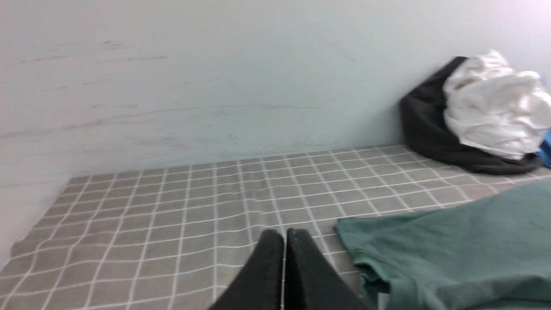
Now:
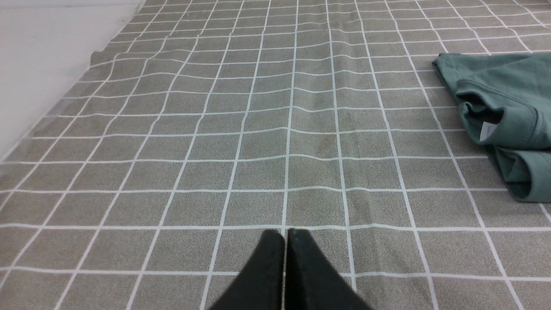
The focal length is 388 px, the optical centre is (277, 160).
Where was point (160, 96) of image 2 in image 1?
[85, 288]
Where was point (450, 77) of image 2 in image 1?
[349, 242]
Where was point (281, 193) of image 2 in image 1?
out of view
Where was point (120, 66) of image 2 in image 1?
[42, 256]
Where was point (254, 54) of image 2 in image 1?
[177, 229]
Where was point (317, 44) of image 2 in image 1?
[235, 215]
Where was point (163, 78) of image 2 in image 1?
[88, 266]
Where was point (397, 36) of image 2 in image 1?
[302, 202]
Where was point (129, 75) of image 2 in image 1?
[52, 266]
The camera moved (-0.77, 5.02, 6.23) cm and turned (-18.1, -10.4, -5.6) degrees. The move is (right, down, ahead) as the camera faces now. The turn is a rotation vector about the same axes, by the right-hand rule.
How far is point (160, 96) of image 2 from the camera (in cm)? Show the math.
Same point in image 1: (85, 288)
Lens distortion: small
Without the rotation = (85, 288) rotated by (18.1, 10.4, 5.6) degrees = (168, 143)
Parallax in y = 143 − 96 = 47 px
Pixels from centre = 143 − 160 = -17 px
Depth = (focal length × move down − pixels from centre × move ahead) ÷ parallax = (388 × 5.02 − (-17) × 6.23) ÷ 47 = (1947.76 − (-105.91)) ÷ 47 = 2053.67 ÷ 47 = 43.7 cm
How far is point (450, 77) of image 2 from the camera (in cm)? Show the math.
Same point in image 1: (349, 242)
Lens distortion: small
Without the rotation = (349, 242) rotated by (18.1, 10.4, 5.6) degrees = (421, 129)
Parallax in y = 129 − 77 = 52 px
Pixels from centre = 129 − 160 = -31 px
Depth = (focal length × move down − pixels from centre × move ahead) ÷ parallax = (388 × 5.02 − (-31) × 6.23) ÷ 52 = (1947.76 − (-193.13)) ÷ 52 = 2140.89 ÷ 52 = 41.2 cm
